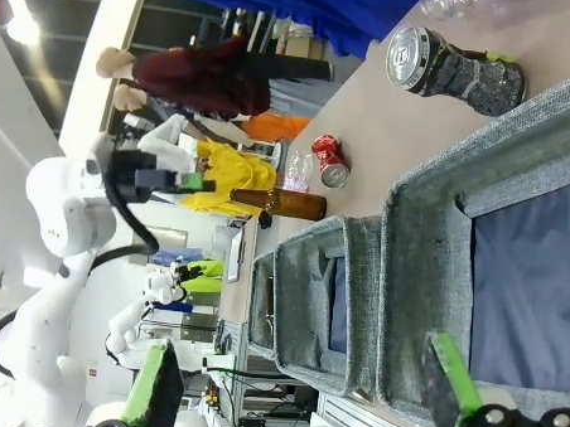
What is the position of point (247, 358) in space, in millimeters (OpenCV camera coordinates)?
(-192, 743, 2269)

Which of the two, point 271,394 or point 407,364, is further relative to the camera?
point 271,394

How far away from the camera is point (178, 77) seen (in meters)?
2.069

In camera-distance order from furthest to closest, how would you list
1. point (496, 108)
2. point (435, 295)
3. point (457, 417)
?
point (435, 295)
point (496, 108)
point (457, 417)

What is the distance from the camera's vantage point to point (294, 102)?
2539mm

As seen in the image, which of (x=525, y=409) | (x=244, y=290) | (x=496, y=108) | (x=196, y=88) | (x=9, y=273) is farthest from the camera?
(x=9, y=273)

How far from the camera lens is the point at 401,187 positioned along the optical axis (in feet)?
1.408

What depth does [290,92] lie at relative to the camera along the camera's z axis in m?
2.462

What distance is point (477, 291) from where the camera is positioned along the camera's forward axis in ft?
1.341

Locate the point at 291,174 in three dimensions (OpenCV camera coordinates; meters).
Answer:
(0.019, -0.107, 1.250)

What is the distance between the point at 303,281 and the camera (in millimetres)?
790

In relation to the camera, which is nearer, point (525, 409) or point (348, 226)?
point (525, 409)

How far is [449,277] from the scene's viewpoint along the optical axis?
1.456ft

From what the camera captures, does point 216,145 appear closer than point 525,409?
No

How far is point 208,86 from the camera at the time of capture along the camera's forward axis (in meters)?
2.127

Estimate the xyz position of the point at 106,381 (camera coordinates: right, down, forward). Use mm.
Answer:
(-2152, 2000, 4976)

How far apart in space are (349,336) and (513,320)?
0.647 feet

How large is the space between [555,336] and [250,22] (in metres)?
3.983

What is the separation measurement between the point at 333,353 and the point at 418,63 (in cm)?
51.6

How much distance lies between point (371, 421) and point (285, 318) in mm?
316

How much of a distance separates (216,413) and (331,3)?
7.656 ft

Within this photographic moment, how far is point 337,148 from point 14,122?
123.82 inches

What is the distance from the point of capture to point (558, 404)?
0.910 feet
